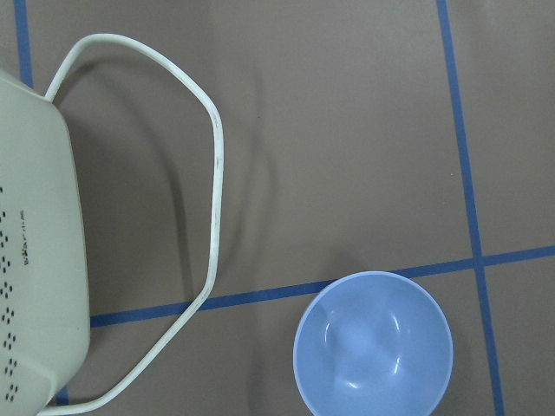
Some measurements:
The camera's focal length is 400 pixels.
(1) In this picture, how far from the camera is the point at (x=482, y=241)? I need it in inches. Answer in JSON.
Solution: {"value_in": 15.9}
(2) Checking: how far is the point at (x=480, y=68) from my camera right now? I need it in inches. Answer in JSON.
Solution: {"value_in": 16.1}
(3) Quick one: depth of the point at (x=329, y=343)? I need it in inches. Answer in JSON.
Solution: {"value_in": 14.9}
